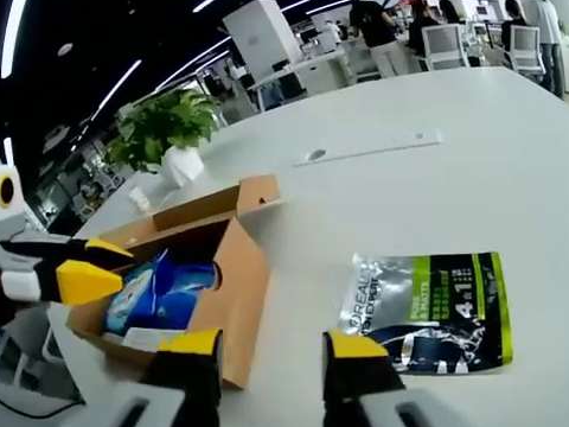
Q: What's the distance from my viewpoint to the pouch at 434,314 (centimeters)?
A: 17.2 centimeters
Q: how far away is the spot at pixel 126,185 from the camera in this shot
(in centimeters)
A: 146.9 centimeters
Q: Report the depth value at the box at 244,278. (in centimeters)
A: 23.9 centimeters
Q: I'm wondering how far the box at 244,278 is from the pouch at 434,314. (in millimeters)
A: 181 millimeters
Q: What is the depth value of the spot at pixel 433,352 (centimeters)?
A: 14.8 centimeters
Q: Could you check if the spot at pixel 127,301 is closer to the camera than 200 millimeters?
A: no
